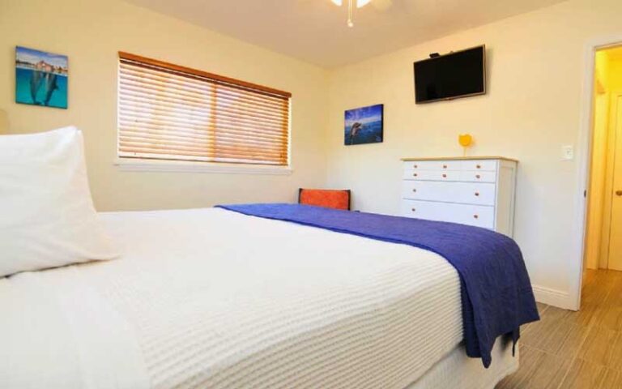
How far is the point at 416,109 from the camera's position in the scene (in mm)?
3512

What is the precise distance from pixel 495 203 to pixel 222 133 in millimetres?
2607

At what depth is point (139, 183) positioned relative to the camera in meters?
2.92

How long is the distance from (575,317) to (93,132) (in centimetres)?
395

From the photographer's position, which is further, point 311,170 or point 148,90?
point 311,170

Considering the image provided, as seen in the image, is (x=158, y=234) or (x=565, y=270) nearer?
(x=158, y=234)

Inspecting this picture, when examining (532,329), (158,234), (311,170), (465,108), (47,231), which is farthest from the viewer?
(311,170)

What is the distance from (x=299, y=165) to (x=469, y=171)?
6.69ft

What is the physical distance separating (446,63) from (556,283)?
7.04 feet

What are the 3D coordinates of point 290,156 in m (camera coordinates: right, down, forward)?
(-0.25, -0.47, 4.04)

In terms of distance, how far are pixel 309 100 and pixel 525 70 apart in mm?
2318

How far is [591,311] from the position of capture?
2486 mm

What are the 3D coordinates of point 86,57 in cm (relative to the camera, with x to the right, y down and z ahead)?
(-179, -109, 262)

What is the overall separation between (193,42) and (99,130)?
47.4 inches

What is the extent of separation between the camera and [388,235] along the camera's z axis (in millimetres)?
1290

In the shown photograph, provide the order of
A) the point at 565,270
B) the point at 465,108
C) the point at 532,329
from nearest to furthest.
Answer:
the point at 532,329, the point at 565,270, the point at 465,108

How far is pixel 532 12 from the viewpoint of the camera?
108 inches

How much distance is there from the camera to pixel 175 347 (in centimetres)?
50

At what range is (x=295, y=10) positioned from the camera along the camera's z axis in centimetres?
283

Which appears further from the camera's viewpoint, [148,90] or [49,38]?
[148,90]

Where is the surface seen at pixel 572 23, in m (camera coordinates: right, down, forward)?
(2.04, -1.33, 2.57)

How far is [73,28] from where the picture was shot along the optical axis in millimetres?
2559

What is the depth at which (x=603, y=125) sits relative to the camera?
12.5 ft
